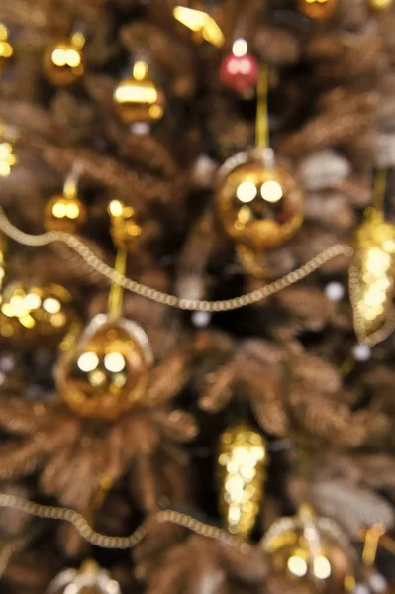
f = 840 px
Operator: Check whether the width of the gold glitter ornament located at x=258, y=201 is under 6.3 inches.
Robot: Yes.
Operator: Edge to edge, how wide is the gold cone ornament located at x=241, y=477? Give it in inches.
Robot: ~1.7 inches.
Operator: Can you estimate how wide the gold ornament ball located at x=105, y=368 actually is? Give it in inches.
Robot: ~3.3 inches.
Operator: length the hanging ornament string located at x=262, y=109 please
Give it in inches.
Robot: ~2.9 inches.
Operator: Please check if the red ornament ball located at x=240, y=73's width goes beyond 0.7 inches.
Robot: Yes.
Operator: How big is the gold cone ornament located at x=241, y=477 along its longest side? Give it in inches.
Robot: ~3.8 inches.
